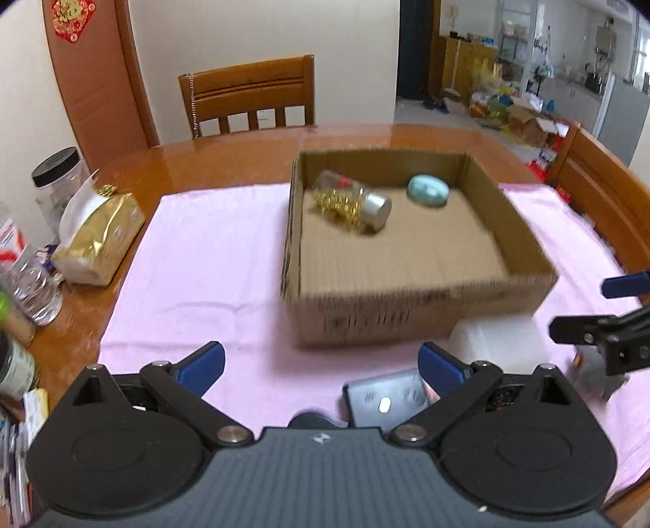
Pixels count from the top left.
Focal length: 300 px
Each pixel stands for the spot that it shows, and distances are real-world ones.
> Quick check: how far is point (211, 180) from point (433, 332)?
416 millimetres
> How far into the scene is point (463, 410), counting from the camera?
67 millimetres
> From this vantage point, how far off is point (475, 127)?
2600 millimetres
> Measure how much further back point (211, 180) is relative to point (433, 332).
212 millimetres
